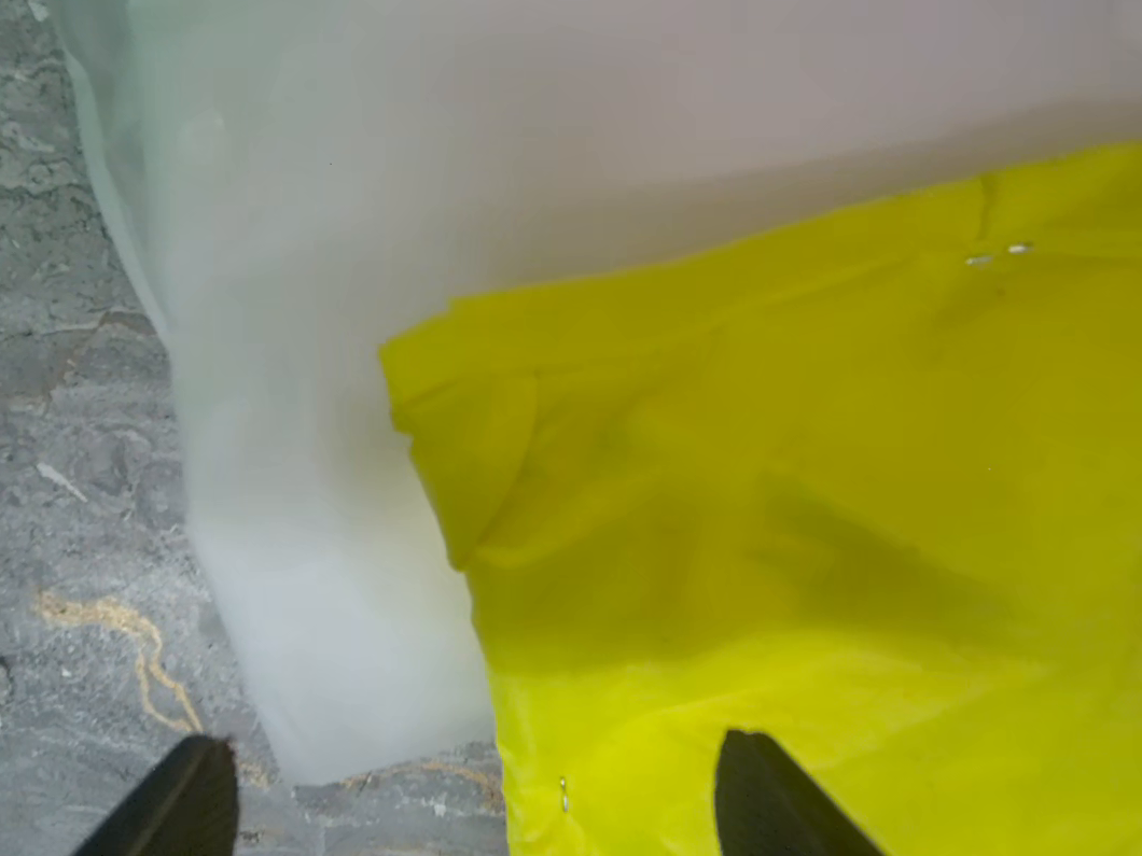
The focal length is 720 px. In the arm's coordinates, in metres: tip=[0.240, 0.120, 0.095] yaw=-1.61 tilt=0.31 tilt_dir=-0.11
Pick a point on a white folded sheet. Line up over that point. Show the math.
White folded sheet: pixel (609, 2)
Spot straight below the gripper: (493, 612)
Error right in the picture ≈ 0.017 m
Error up in the picture ≈ 0.100 m
Picture right, in the arm's axes = (cos(yaw), sin(yaw)) = (cos(-1.61), sin(-1.61)) = (-0.039, -0.999)
Picture up, in the arm's axes = (-sin(yaw), cos(yaw)) = (0.999, -0.039)
Move = error right × picture right + error up × picture up = 0.017 × (-0.039, -0.999) + 0.100 × (0.999, -0.039) = (0.099, -0.021) m
New position = tip + move = (0.240, 0.120) + (0.099, -0.021) = (0.339, 0.099) m
Length of the move = √(0.099² + (-0.021)²) = 0.101 m
Lined up before the move (within 0.02 m)? 0.101 ≥ 0.02, so no
